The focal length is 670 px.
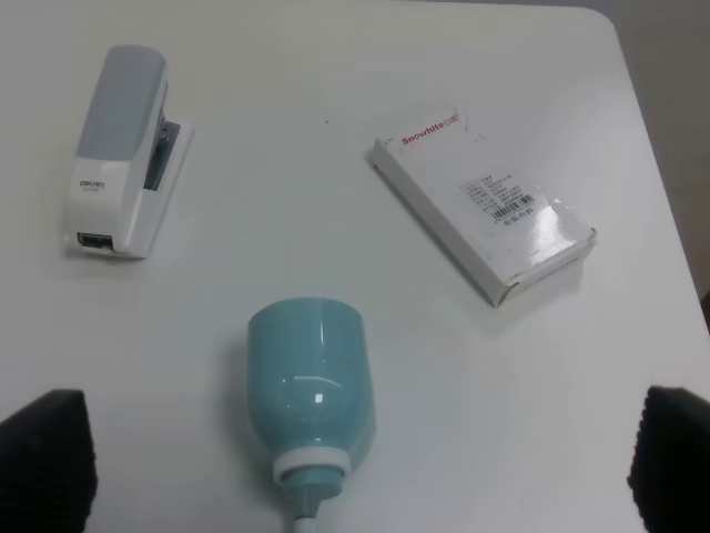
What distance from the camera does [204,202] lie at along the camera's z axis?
0.46m

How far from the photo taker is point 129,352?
406 millimetres

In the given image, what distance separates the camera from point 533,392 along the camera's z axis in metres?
0.39

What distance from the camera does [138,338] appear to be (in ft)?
1.35

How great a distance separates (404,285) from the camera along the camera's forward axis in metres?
0.43

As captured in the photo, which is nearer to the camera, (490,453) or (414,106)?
(490,453)

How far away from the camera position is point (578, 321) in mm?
417

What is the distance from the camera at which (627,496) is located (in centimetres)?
35.4

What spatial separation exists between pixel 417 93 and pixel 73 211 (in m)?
0.27

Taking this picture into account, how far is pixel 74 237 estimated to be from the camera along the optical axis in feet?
1.35

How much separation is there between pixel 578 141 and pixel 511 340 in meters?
0.18

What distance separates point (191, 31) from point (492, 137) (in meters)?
0.27

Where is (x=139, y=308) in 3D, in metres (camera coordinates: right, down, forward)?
(-0.134, 0.023, 0.422)

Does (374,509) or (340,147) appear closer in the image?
(374,509)

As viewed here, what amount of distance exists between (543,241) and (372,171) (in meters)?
0.13

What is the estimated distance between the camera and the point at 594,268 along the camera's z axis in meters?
0.44

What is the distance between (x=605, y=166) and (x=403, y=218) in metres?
0.16

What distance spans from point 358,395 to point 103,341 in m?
0.18

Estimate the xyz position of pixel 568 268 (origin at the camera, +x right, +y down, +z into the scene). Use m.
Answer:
(0.141, -0.002, 0.439)

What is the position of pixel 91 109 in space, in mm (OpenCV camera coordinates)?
(-160, -99, 414)
